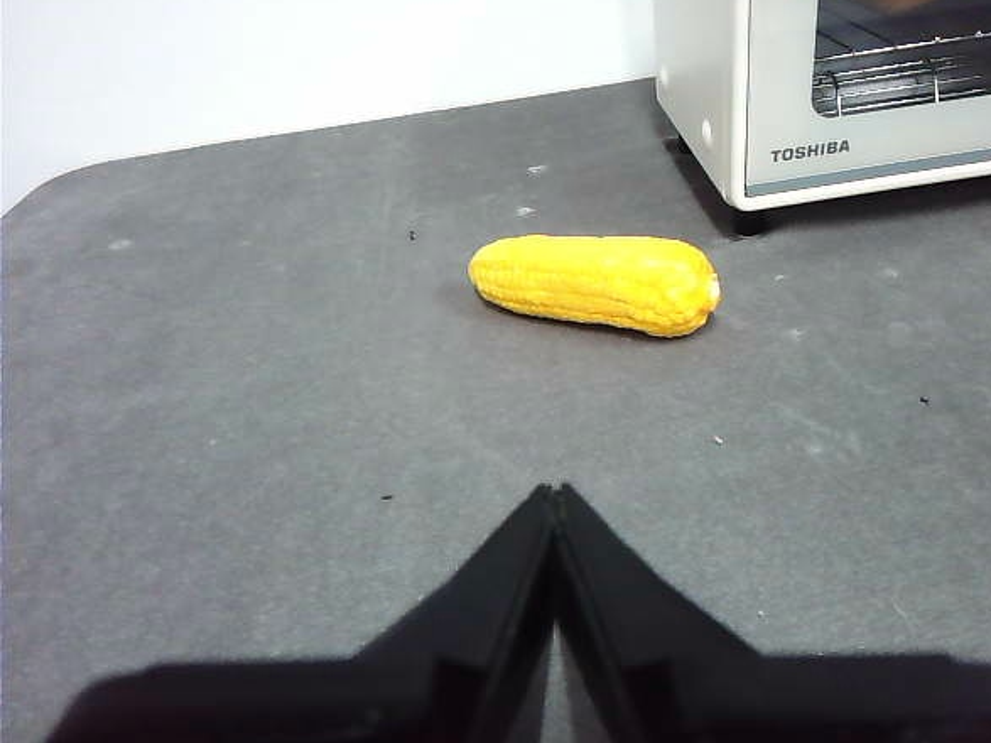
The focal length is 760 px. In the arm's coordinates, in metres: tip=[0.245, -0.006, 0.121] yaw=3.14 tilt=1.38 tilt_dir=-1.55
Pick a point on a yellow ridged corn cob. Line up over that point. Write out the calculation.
Yellow ridged corn cob: pixel (654, 286)
Spot straight below the gripper: below the picture
Offset right in the picture: about 0.038 m
Offset up in the picture: about 0.218 m
Picture right, in the arm's axes = (cos(yaw), sin(yaw)) = (cos(3.14), sin(3.14)) = (-1.000, 0.002)
Picture up, in the arm's axes = (-sin(yaw), cos(yaw)) = (-0.002, -1.000)
Move = offset right * picture right + offset up * picture up = 0.038 * (-1.000, 0.002) + 0.218 * (-0.002, -1.000) = (-0.038, -0.218) m
Target = tip + move = (0.245, -0.006) + (-0.038, -0.218) = (0.207, -0.224) m
Distance to move = sqrt((-0.038)^2 + (-0.218)^2) = 0.221 m
Lined up already (within 0.02 m)? 0.221 >= 0.02, so no
